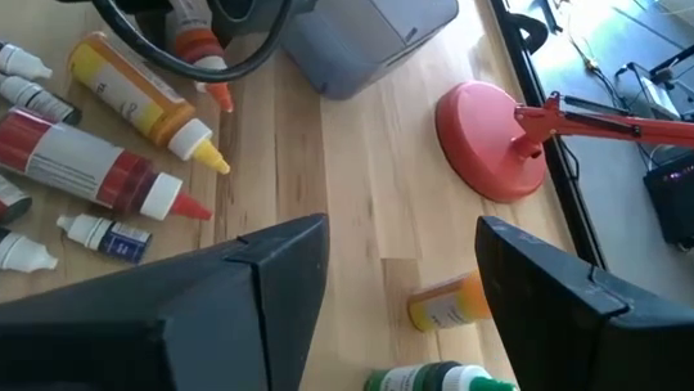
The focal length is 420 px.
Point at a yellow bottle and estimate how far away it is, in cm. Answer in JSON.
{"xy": [117, 76], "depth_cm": 26.3}
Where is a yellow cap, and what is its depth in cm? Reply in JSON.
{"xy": [204, 154], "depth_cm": 27.9}
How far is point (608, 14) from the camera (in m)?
3.592
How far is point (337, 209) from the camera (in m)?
0.340
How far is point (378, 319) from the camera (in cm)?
31.5
